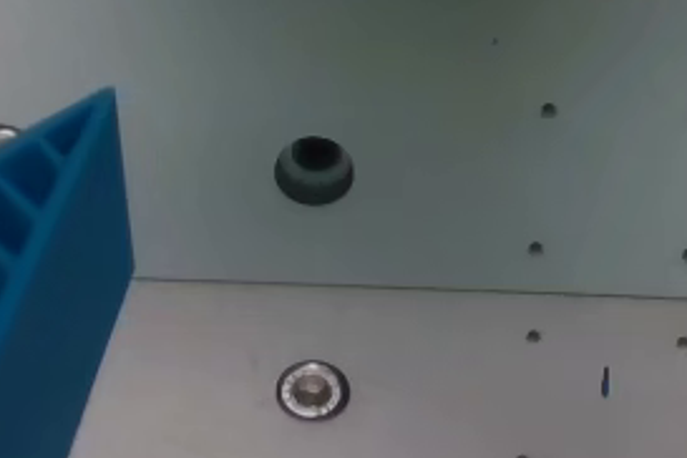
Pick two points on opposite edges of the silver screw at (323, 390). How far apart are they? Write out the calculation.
Real span ~ 1.5 cm
Edge pixels: (278, 390), (348, 390)
Span in the image = 348 - 278 = 70 px
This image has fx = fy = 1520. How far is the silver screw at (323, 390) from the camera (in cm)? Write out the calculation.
Depth = focal length * real span / span in the image = 1520 * 1.5 / 70 = 32.6 cm
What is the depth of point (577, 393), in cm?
31.9
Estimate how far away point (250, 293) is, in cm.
30.8
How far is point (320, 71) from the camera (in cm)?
28.7
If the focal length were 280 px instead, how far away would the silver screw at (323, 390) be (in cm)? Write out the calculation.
Depth = focal length * real span / span in the image = 280 * 1.5 / 70 = 6.0 cm
